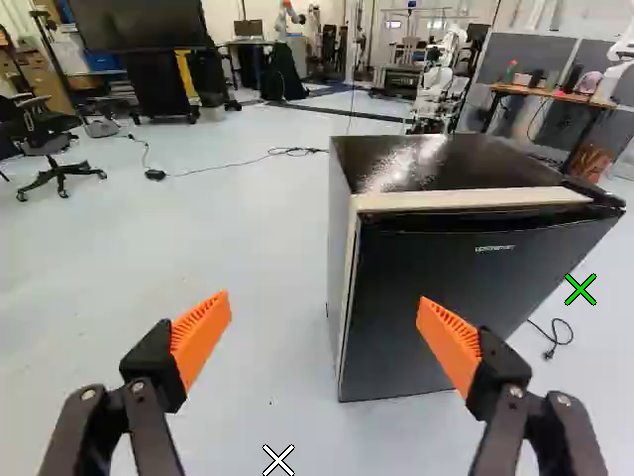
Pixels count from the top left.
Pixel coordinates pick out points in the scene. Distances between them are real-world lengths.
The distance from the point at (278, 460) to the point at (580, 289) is 168.1 centimeters.
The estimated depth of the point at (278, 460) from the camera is 66.7 centimeters.
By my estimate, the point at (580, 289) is 126.1 centimeters from the camera.
